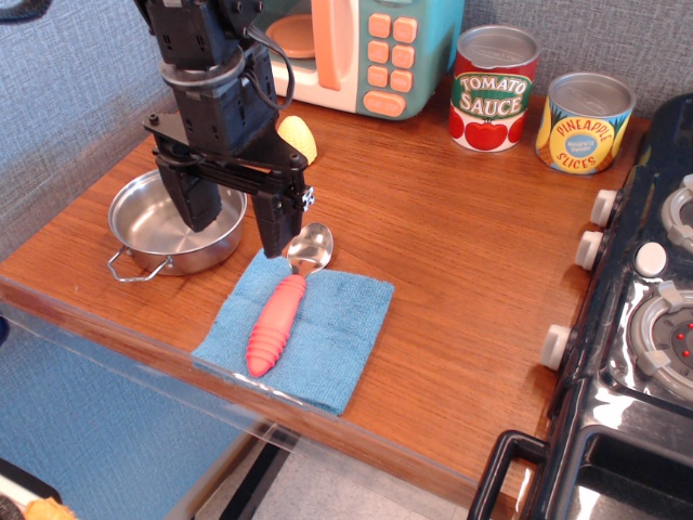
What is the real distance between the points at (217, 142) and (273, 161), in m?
0.031
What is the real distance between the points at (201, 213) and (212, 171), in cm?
4.2
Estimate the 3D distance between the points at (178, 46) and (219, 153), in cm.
5.7
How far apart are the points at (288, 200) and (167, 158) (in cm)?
7.6
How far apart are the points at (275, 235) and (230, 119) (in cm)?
6.5
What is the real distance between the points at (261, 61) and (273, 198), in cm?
6.9
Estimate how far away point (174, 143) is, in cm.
36.5
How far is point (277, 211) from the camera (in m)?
0.338
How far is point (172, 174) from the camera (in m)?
0.364
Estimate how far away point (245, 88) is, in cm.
32.7
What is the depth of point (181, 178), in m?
0.367
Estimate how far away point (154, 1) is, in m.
0.286
